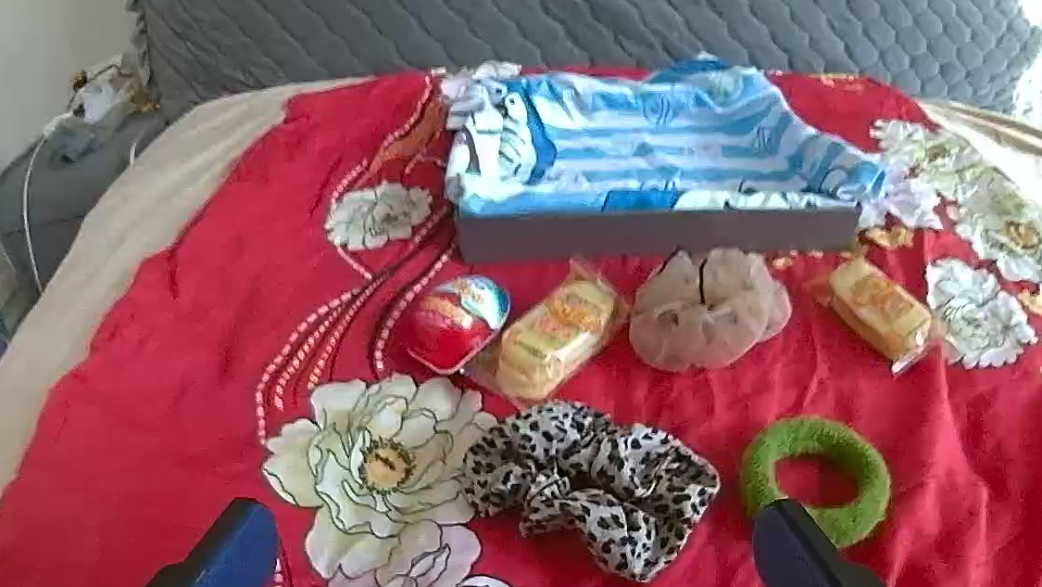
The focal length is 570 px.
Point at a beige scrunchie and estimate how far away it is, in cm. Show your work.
Position in the image: (696, 314)
Opposite edges: (670, 258), (736, 359)
Apparent span = √((736 - 670)² + (359 - 258)²) = 121 px
Actual span ≈ 6.6 cm
Distance from the camera = focal length · actual span / apparent span = 570 · 6.6 / 121 = 31.1 cm
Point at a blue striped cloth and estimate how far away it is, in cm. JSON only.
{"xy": [541, 143], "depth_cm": 51.5}
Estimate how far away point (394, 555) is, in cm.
24.2
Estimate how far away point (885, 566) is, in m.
0.205
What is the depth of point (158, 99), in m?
0.706
